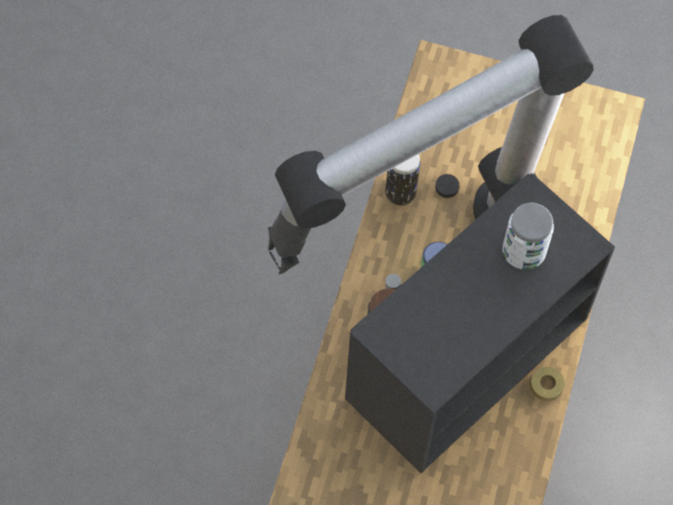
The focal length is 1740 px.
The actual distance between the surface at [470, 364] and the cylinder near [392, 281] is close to 0.4 m.
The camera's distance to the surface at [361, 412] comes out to 3.5 m.
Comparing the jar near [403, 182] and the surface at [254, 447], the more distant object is the surface at [254, 447].
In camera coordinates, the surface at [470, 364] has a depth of 3.2 m.
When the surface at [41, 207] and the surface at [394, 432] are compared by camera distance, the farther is the surface at [41, 207].
